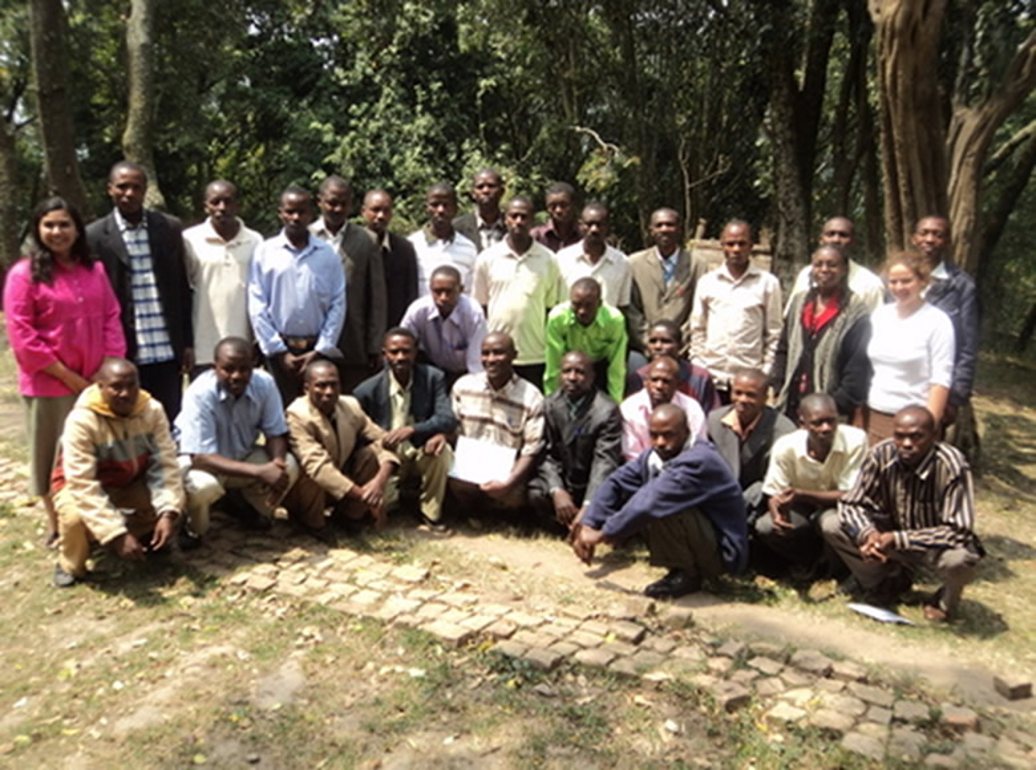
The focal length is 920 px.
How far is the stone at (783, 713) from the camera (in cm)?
372.7
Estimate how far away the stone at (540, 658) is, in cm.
408.6
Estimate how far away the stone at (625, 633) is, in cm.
441.8
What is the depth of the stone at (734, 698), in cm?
385.7
